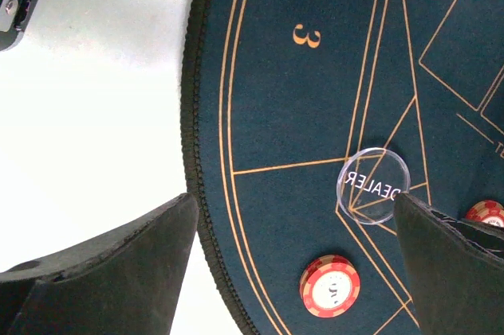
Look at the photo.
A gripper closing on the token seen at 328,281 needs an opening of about 40mm.
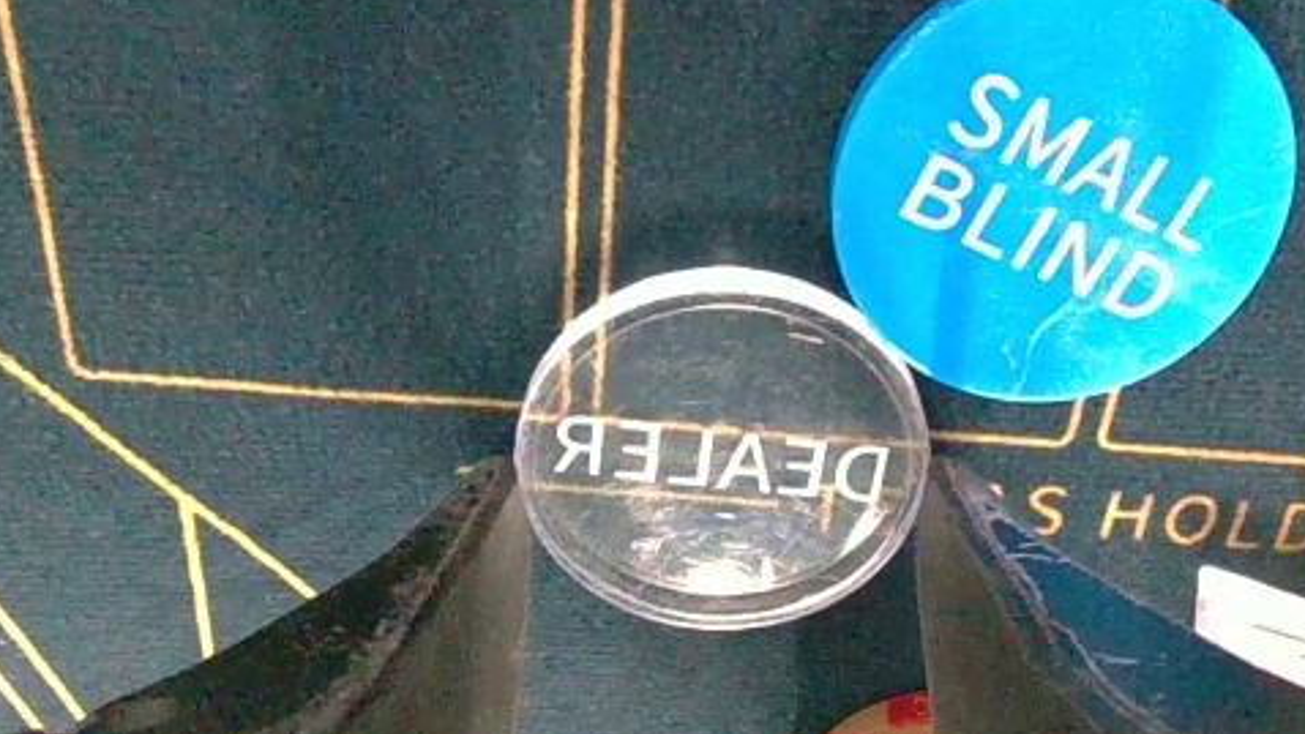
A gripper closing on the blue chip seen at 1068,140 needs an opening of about 49mm.
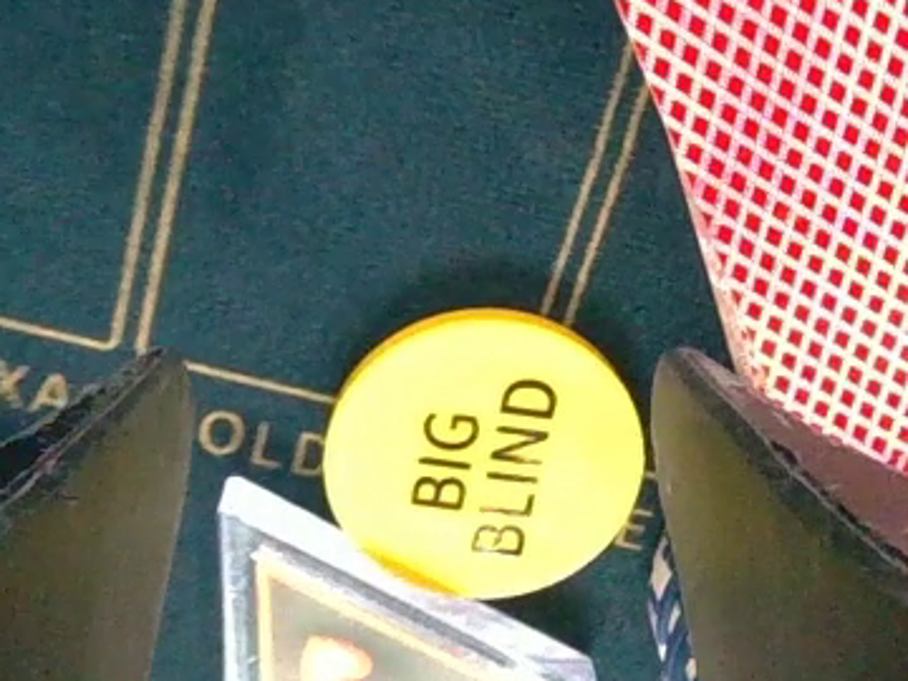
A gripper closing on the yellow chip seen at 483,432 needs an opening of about 51mm.
